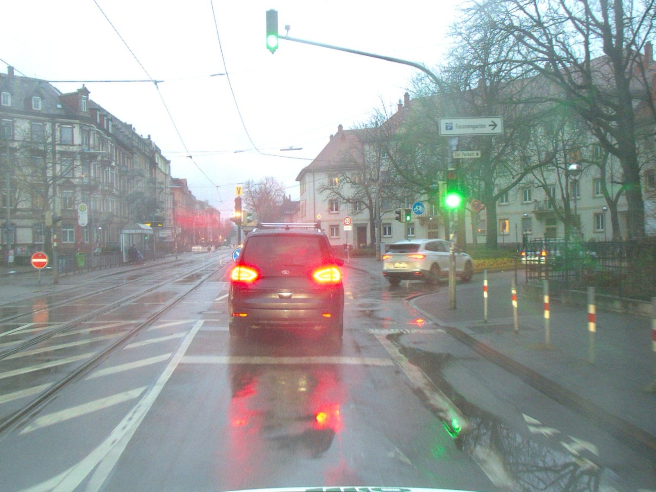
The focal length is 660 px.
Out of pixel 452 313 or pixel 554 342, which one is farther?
pixel 452 313

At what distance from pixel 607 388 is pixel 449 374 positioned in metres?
1.88

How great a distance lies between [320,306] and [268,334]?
2.77ft

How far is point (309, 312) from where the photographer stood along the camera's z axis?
960cm

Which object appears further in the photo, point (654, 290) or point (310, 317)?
point (654, 290)

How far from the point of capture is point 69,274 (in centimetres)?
2649

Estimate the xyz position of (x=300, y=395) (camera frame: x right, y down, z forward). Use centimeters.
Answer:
(-39, 204, 949)

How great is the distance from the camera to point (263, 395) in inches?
370

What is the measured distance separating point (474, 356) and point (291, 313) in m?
2.64

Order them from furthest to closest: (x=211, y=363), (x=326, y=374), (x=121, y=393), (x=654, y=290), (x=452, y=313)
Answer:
(x=452, y=313) → (x=654, y=290) → (x=211, y=363) → (x=326, y=374) → (x=121, y=393)

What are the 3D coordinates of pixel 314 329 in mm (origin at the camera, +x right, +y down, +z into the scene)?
(-198, 1168, 9669)

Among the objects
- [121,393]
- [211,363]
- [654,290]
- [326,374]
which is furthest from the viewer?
[654,290]

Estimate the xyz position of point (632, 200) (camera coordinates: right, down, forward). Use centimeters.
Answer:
(1123, -161, 2448)

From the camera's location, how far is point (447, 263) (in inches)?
961

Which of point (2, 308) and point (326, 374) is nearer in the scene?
point (326, 374)

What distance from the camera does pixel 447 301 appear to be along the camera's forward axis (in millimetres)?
16661

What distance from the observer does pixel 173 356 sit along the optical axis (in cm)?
908

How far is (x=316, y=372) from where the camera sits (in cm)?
810

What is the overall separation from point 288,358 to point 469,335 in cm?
345

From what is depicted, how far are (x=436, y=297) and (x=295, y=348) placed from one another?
366 inches

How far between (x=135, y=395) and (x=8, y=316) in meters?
21.6

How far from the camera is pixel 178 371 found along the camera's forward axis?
800 cm

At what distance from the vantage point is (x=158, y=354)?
359 inches
